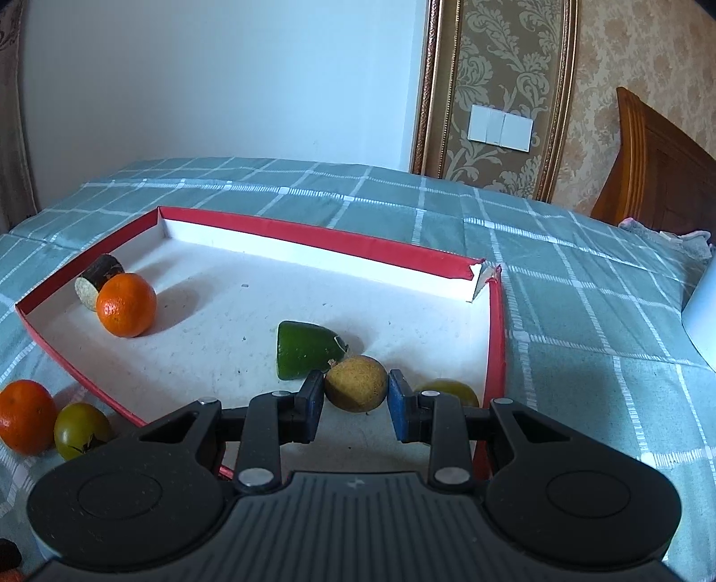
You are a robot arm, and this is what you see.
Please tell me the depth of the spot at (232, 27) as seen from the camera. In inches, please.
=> 22.2 inches
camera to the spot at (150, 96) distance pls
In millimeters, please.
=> 639 millimeters
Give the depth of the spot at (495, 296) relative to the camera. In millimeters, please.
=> 202 millimeters
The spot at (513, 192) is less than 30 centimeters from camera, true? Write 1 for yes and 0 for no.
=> 0
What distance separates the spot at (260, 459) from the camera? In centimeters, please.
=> 6.1 centimeters
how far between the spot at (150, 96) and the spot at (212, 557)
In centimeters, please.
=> 97.9 centimeters
